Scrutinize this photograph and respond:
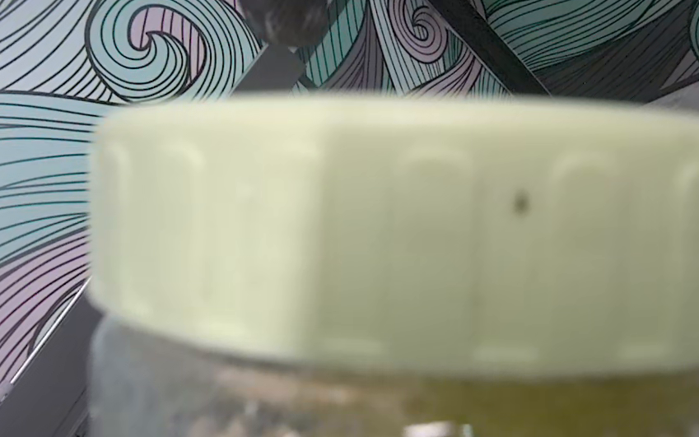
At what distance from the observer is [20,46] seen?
54.5 cm

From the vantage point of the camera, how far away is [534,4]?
73.9 cm

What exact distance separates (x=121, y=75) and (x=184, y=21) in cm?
9.0

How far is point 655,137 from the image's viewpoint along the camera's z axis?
0.048 meters

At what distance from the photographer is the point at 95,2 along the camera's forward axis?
0.582 meters

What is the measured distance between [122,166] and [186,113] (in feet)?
0.036

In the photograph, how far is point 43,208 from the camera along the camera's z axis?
1.737 feet

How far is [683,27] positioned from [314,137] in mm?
769

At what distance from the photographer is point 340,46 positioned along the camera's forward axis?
709 millimetres

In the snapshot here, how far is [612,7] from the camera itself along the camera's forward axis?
0.685 meters

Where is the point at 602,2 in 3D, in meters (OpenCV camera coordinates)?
(0.327, -0.260, 0.687)

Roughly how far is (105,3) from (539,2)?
52.3 centimetres

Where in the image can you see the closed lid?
(442, 233)

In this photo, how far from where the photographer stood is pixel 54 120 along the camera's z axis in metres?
0.547

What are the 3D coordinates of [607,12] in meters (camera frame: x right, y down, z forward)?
(0.336, -0.249, 0.693)
